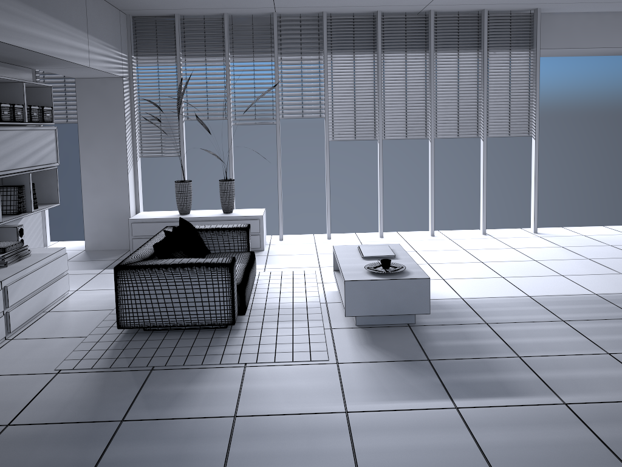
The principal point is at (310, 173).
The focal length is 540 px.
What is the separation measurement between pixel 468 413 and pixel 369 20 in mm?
5493

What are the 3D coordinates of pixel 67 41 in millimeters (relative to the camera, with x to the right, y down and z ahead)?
(-2342, -1268, 5140)

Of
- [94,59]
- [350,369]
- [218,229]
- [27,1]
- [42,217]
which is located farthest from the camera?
[42,217]

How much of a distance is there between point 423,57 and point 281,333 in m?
4.65

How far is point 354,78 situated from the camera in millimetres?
7283

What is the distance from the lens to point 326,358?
3.58 meters

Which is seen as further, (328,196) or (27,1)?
(328,196)

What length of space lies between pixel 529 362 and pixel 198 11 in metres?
5.60

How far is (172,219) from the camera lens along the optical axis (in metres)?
6.68

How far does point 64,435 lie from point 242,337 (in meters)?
1.44

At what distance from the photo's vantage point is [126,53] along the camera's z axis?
6.98 meters

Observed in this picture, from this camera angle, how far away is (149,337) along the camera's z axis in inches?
158

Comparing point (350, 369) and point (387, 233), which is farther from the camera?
point (387, 233)

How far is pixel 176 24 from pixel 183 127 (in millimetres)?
1353

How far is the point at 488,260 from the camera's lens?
6030 mm

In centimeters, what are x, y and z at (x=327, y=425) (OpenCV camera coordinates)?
(9, 131, 278)

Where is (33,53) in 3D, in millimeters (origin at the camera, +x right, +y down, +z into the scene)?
(-2366, -1029, 4568)

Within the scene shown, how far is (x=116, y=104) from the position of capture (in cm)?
684

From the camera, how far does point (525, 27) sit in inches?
287

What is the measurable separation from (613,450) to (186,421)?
212cm

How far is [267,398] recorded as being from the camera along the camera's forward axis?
10.1 feet

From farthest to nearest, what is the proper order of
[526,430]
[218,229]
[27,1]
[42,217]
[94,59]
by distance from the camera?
[42,217] → [94,59] → [218,229] → [27,1] → [526,430]

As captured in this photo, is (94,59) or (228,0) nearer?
(94,59)
